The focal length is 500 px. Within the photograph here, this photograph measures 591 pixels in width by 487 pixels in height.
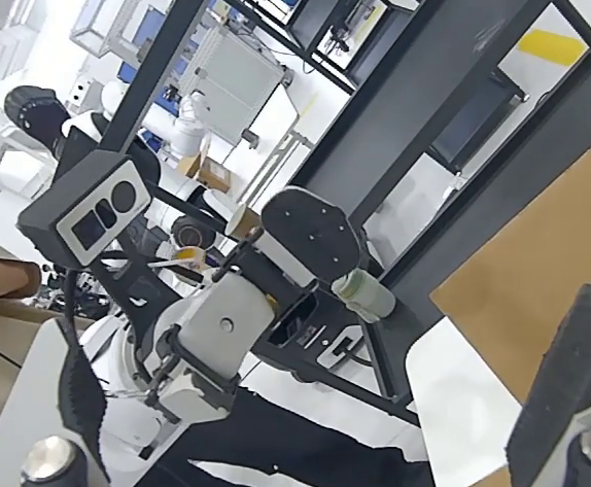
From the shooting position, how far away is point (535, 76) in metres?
1.647

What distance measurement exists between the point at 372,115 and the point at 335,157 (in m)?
0.103

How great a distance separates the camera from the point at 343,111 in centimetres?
91.0

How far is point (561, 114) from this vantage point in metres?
0.941

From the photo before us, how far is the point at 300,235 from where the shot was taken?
0.276 metres

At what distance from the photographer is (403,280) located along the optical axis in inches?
42.50

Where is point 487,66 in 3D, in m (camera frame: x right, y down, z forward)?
(0.241, -0.219, 0.615)

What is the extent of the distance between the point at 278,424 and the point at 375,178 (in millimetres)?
545

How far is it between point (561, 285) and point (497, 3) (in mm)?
516

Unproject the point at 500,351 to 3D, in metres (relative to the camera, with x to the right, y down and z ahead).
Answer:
(0.134, 0.074, 0.315)

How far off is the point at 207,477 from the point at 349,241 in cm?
76.3

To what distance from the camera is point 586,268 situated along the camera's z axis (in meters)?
0.281

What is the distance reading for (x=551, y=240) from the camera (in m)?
0.299

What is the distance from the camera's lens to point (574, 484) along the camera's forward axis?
6.4cm

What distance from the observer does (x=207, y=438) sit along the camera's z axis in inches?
35.01

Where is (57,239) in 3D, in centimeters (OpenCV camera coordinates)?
(-12.1, 0.0, 26.6)

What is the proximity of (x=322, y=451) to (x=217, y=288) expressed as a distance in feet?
2.751
